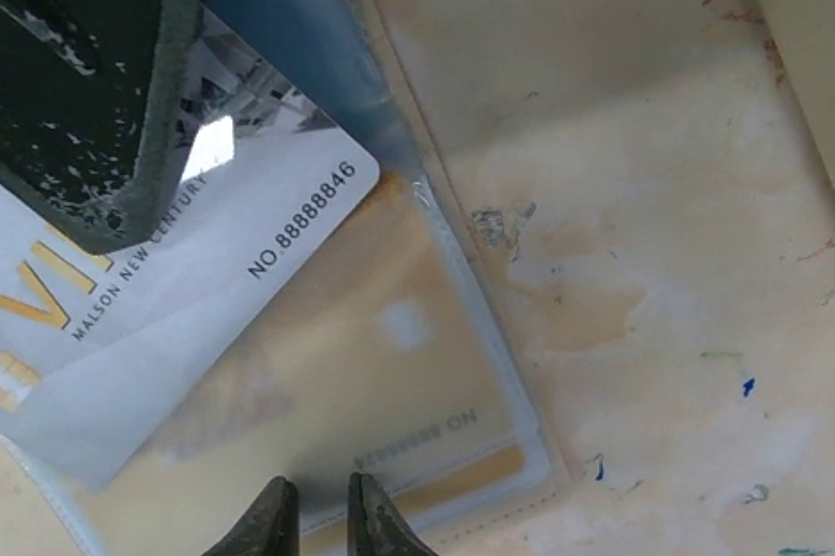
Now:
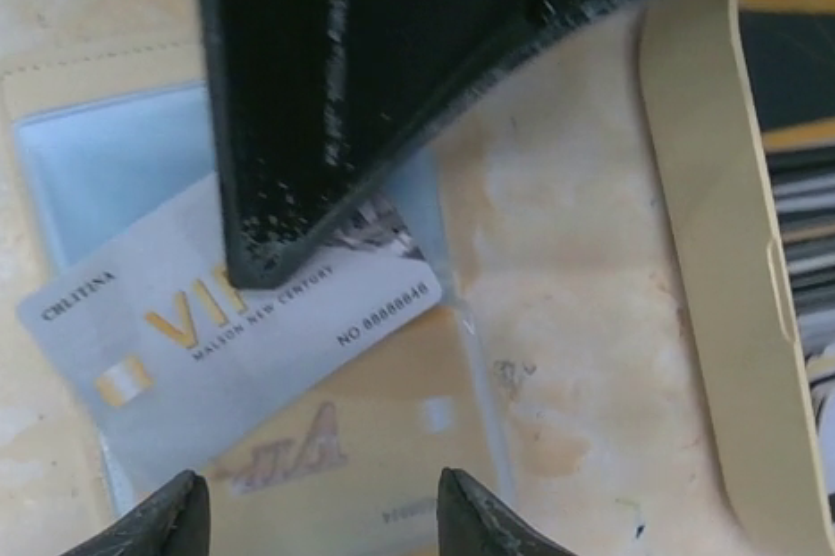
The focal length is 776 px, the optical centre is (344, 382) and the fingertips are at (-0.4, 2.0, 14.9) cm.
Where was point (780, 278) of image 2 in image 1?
out of view
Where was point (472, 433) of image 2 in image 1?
[456, 335]
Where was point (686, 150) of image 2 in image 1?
out of view
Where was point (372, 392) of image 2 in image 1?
[310, 319]
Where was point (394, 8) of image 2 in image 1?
out of view
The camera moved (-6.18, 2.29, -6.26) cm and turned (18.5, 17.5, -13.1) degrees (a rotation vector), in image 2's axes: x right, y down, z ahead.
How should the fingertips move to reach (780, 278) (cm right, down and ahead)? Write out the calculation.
In image 1: out of view, so can't triangulate
Depth ≈ 17.9 cm
Right of the camera = (x - centre x) · depth / focal length = (780 - 344) · 17.9 / 776 = 10.1 cm
Down from the camera = (y - centre y) · depth / focal length = (278 - 382) · 17.9 / 776 = -2.4 cm
Offset = (right, down, depth) - fingertips = (10.1, -2.4, 17.9) - (-0.4, 2.0, 14.9) = (10.5, -4.4, 3.0) cm
Would closing now pinch that exact spot? no
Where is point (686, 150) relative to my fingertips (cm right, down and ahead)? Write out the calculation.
In image 1: out of view, so can't triangulate
Depth ≈ 19.6 cm
Right of the camera = (x - centre x) · depth / focal length = (686 - 344) · 19.6 / 776 = 8.6 cm
Down from the camera = (y - centre y) · depth / focal length = (150 - 382) · 19.6 / 776 = -5.9 cm
Offset = (right, down, depth) - fingertips = (8.6, -5.9, 19.6) - (-0.4, 2.0, 14.9) = (9.0, -7.9, 4.7) cm
Would closing now pinch that exact spot? no
